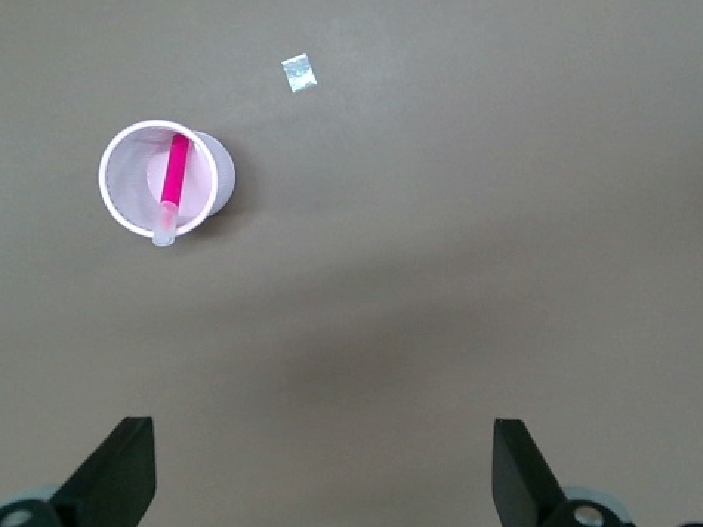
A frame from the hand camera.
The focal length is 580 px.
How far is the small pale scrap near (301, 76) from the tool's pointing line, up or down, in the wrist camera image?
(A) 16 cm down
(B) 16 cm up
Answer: B
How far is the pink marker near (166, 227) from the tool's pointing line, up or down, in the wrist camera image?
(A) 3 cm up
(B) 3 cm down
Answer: A
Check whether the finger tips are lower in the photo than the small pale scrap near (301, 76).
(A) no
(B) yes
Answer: B
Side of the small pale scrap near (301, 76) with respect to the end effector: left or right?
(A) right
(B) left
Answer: B
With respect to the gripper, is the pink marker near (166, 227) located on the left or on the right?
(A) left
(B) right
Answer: A
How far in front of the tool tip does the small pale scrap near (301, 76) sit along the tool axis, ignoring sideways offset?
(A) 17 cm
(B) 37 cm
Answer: B
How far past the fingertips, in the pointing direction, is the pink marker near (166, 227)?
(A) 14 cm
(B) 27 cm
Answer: B
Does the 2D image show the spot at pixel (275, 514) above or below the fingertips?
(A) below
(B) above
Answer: A
